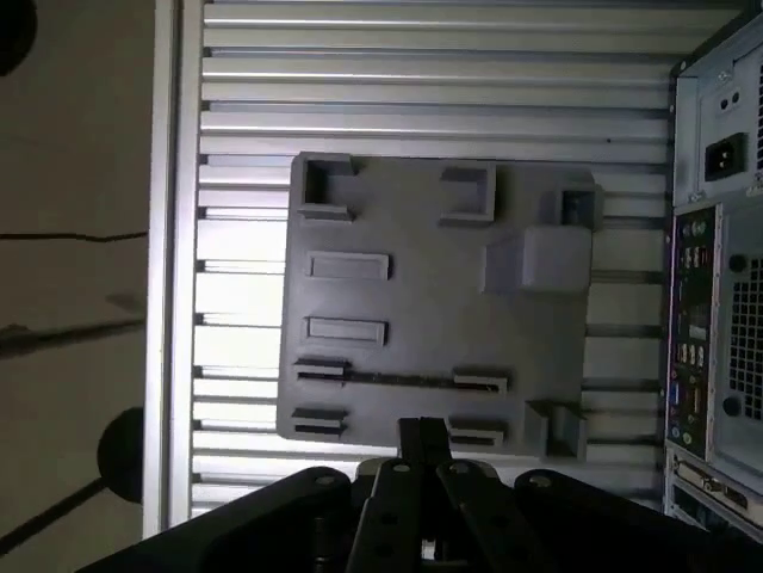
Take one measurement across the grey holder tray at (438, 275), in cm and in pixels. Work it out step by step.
True size ≈ 21.4 cm
Opposite edges: (285, 293), (585, 314)
Size in the image = √((585 - 285)² + (314 - 293)²) = 301 px
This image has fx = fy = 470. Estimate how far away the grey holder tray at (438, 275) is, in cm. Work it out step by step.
Distance from the camera = focal length × true size / size in the image = 470 × 21.4 / 301 = 33.4 cm
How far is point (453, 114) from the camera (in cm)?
34.0
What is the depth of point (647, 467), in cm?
33.8
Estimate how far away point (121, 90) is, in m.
1.126
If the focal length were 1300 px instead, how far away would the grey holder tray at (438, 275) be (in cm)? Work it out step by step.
Distance from the camera = focal length × true size / size in the image = 1300 × 21.4 / 301 = 92.4 cm
